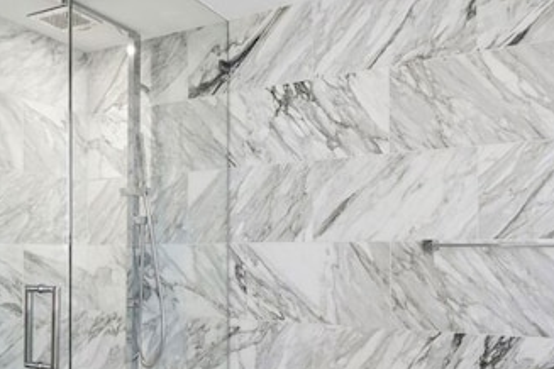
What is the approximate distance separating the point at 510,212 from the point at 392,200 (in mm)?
460

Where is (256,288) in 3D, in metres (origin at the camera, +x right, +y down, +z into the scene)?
(-0.08, 0.47, 2.26)

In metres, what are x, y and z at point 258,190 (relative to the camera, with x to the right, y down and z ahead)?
(-0.07, 0.04, 2.31)

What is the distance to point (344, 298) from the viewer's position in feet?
6.59

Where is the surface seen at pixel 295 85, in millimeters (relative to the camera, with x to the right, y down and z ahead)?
(98, -421, 2276)

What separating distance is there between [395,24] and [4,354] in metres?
2.24

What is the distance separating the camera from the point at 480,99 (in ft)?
5.93

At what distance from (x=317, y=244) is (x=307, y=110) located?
577 millimetres

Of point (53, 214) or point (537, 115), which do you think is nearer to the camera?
point (537, 115)

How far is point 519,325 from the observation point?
1618 mm

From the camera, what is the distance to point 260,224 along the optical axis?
229cm

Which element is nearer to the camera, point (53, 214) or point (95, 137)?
point (95, 137)

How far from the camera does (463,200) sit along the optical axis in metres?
1.79

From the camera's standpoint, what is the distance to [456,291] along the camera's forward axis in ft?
5.75

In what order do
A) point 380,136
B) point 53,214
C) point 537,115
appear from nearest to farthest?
point 537,115, point 380,136, point 53,214

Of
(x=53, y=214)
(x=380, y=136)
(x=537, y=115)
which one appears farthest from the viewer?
(x=53, y=214)

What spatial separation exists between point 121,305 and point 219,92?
104 cm

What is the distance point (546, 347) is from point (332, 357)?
85cm

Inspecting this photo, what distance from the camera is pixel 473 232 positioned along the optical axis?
1753 millimetres

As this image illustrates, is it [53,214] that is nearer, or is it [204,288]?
[204,288]

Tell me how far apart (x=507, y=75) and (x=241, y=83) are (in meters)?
1.19

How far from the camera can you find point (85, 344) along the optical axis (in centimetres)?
204

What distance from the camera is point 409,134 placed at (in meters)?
1.95
